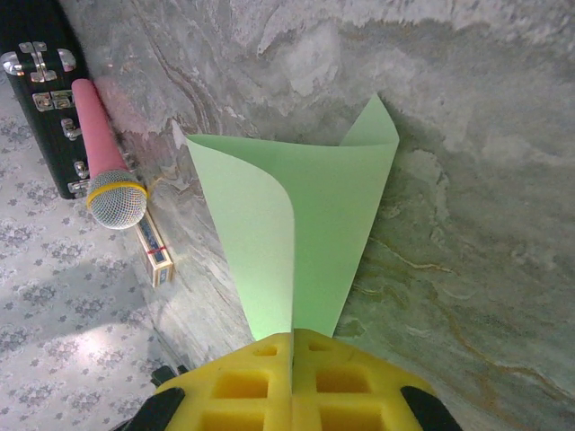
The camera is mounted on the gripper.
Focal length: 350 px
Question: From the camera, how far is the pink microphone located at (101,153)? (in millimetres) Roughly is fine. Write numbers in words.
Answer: three hundred thirty-five millimetres

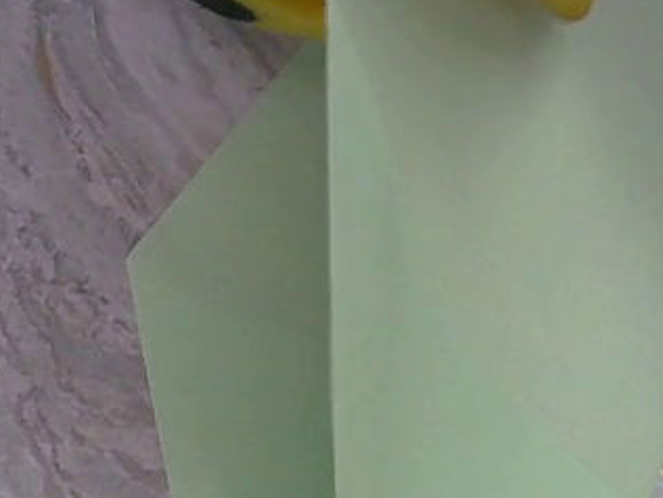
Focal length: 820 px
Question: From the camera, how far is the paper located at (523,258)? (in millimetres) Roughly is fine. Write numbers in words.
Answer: one hundred thirty-seven millimetres

